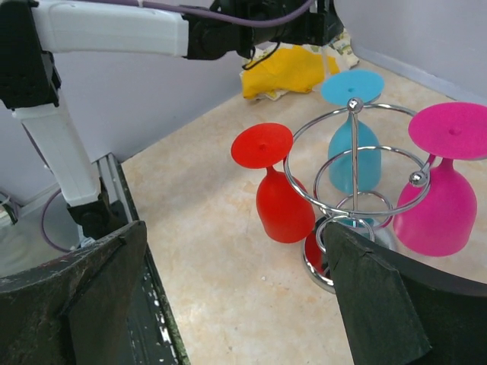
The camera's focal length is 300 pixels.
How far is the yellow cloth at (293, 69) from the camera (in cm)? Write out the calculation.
True size: about 24.9 cm
Opposite edges: (241, 77), (337, 64)
Size in the image = sqrt((337 - 241)^2 + (77 - 64)^2) = 97 px
Distance = focal length * true size / size in the image = 300 * 24.9 / 97 = 77.0 cm
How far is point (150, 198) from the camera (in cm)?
70.2
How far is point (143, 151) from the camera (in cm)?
82.1
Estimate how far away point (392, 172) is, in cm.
55.5
